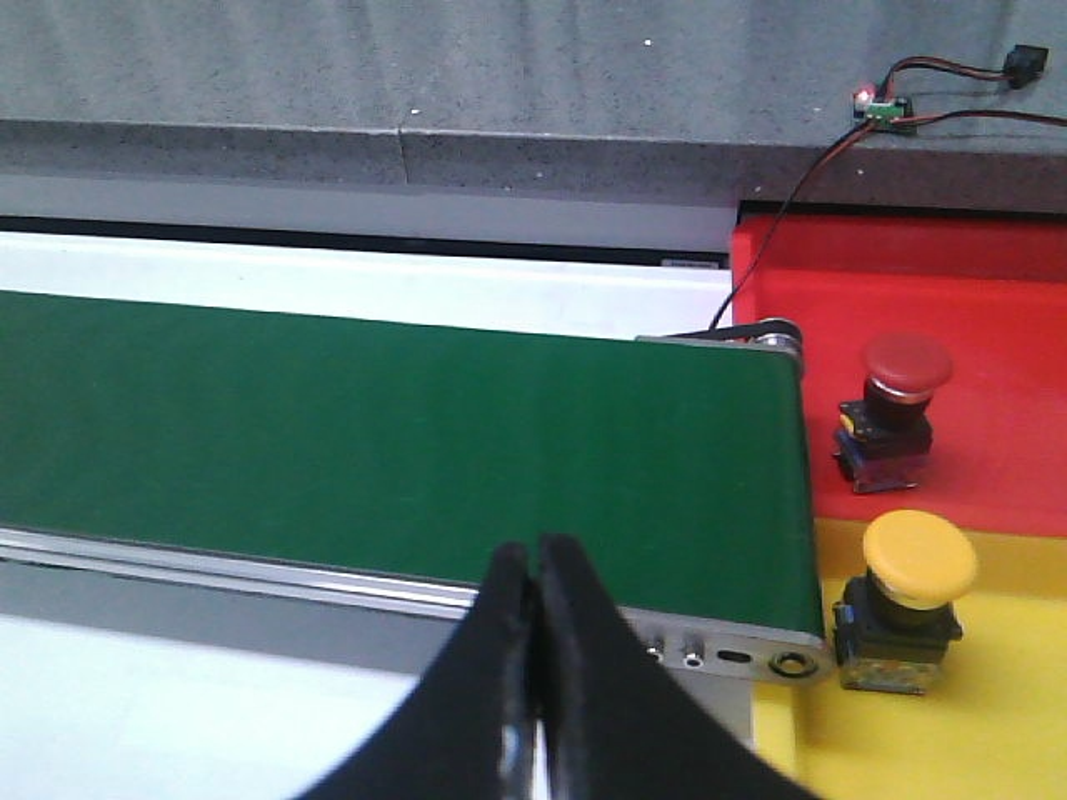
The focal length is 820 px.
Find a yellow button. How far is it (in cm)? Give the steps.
Location: (921, 557)
Edges: (889, 513), (952, 599)
Apparent size = √((952 - 889)² + (599 - 513)²) = 107 px
Actual size ≈ 3.6 cm
Distance = focal length × actual size / apparent size = 820 × 3.6 / 107 = 27.6 cm
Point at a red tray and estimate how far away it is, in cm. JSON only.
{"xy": [972, 284], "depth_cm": 52.9}
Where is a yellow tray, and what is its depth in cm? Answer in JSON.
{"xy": [987, 732], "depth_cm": 31.8}
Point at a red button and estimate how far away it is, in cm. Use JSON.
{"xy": [906, 362], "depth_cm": 36.6}
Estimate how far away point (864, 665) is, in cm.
31.9
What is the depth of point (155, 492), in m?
0.341
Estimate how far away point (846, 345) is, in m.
0.494
